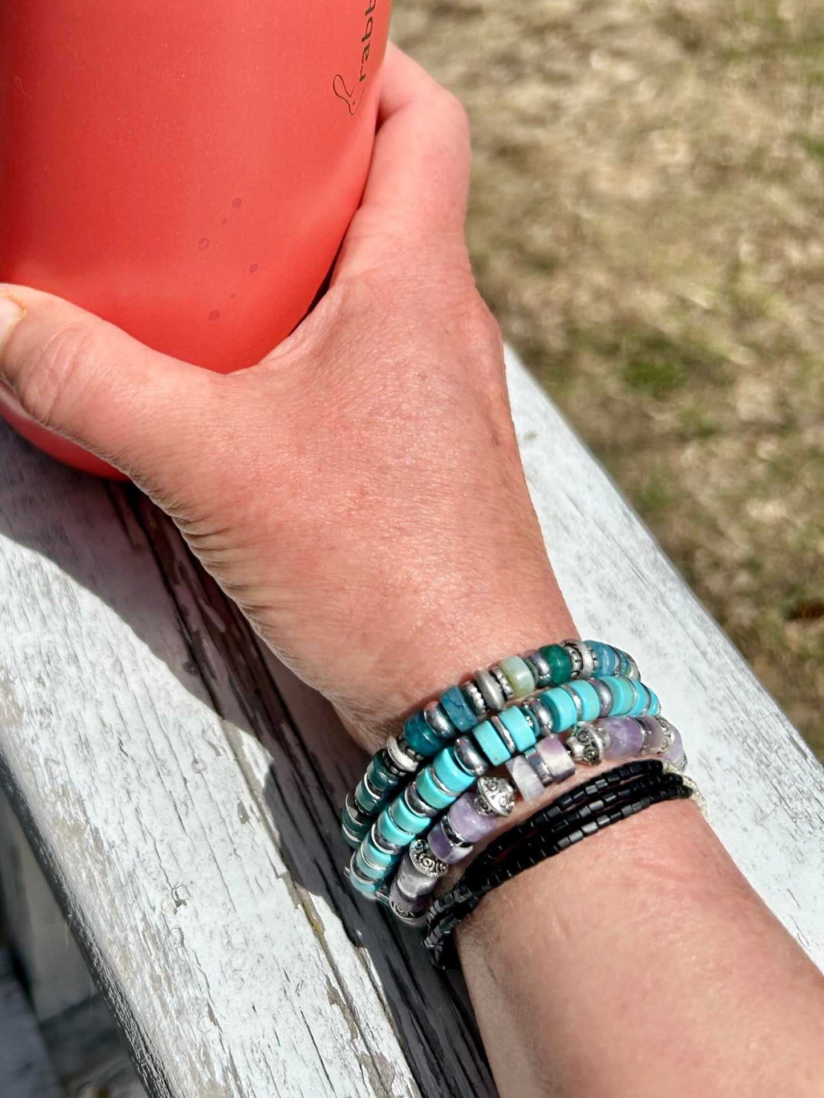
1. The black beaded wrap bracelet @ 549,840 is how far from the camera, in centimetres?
Estimated at 29.9 cm.
